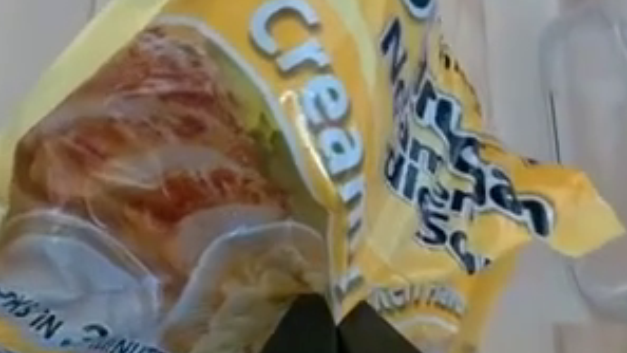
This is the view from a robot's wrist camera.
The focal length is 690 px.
Judging by eye, the yellow Maruchan packet at (262,189) is 10cm from the camera.
Along the camera's viewing axis, the surface at (254,324) is 11cm out.
The surface at (410,117) lies at roughly 12cm from the camera.
In this image, the depth of the surface at (237,159) is roughly 10cm.
Taking depth into account, the yellow Maruchan packet at (262,189) and the surface at (254,324) are 2cm apart.
From the lens, the surface at (324,7) is about 10cm away.
From where the picture was taken, the surface at (243,5) is about 10cm away.
Seen from the camera, the surface at (362,303) lies at a depth of 10cm.
